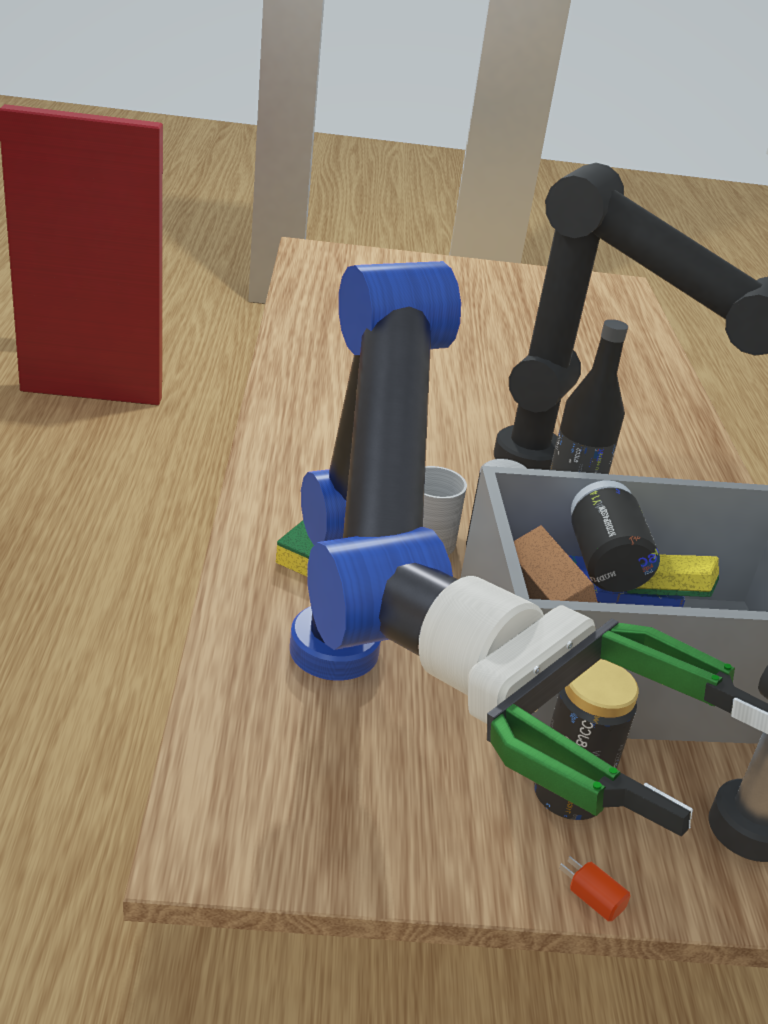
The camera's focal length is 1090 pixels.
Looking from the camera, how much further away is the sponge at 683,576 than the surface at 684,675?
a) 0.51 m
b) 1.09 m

a

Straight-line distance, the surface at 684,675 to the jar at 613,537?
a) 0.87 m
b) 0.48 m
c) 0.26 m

b

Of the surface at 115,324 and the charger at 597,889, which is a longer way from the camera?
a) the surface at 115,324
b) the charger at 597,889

a

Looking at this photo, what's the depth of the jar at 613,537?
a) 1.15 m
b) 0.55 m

a

